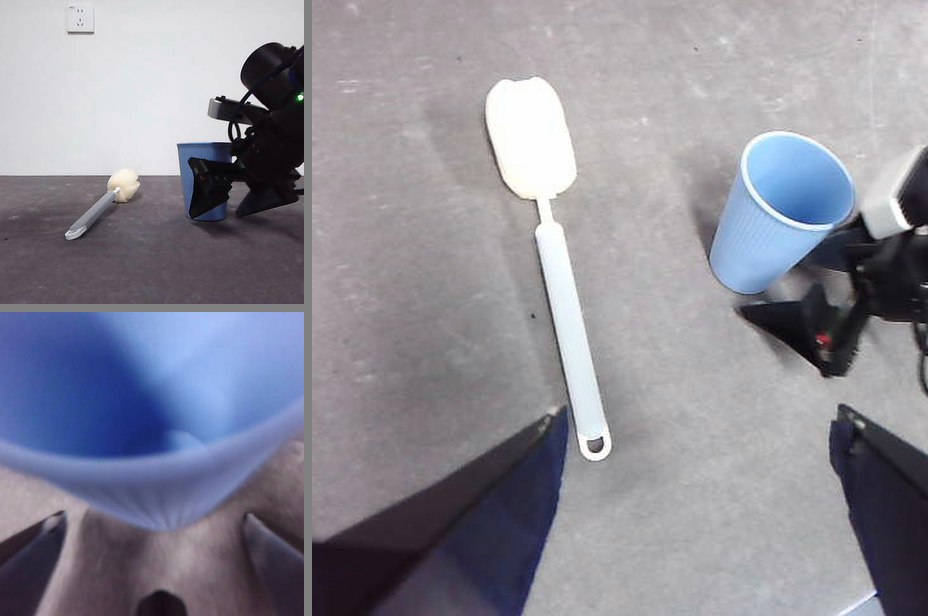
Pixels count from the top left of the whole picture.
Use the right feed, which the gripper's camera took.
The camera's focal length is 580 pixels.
> Report the depth value at the cup brush @ (557, 284). Round it.
39 centimetres
> left/right distance from the fingertips to the cup brush @ (557, 284)
Round it.
left: 10 centimetres
